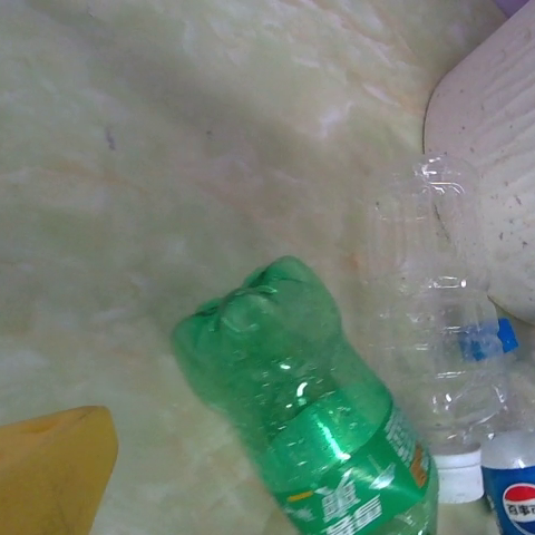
[request] How far must I translate sideways so my jaws align with the green bottle at [265, 353]? A rough figure will do.
[reply] left by 0.02 m
[request] how far ahead of the gripper tips is the green bottle at [265, 353] along its axis
A rough figure will do.
[reply] 0.04 m
